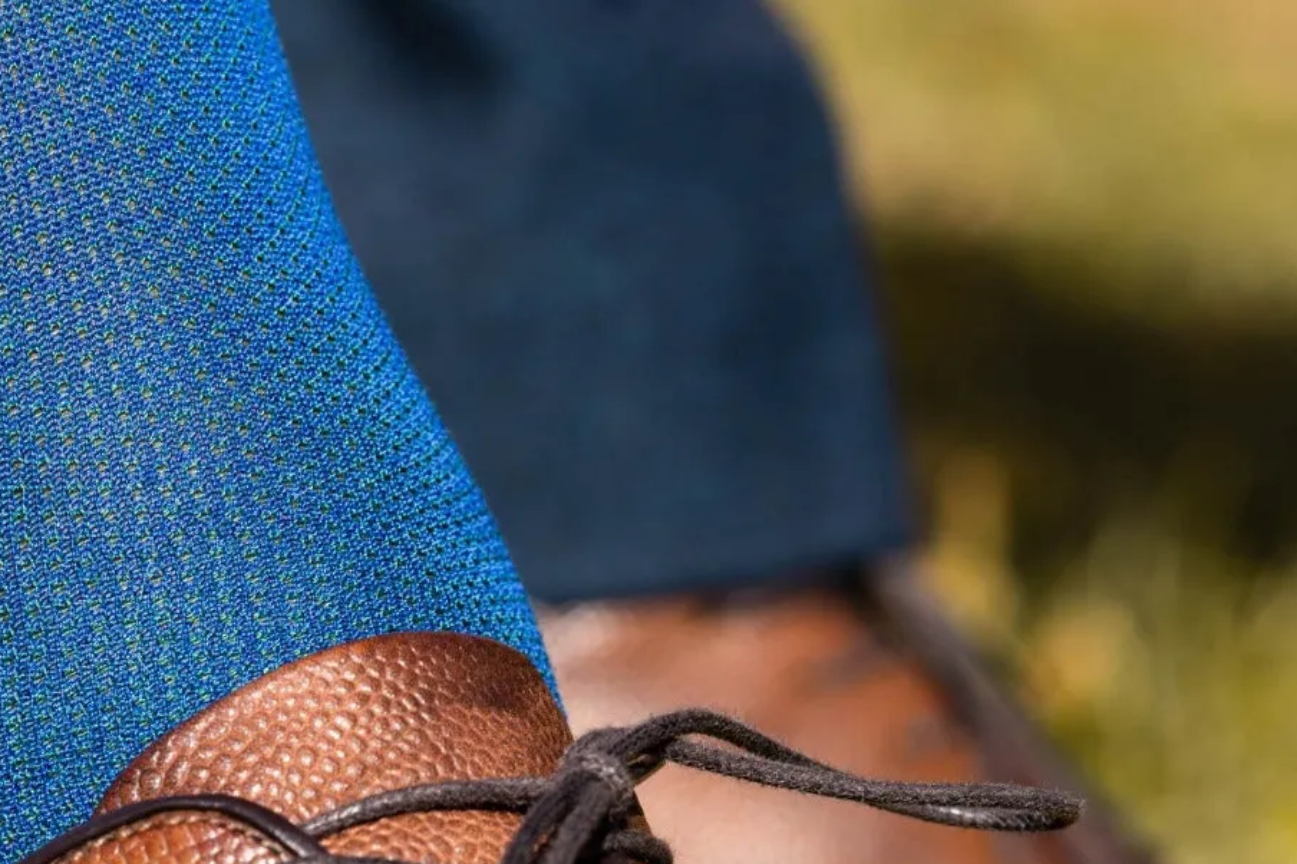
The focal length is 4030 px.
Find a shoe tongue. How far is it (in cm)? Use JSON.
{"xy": [357, 726], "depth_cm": 39.6}
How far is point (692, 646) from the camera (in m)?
0.60
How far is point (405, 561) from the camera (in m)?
0.42
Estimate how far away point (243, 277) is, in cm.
41.5
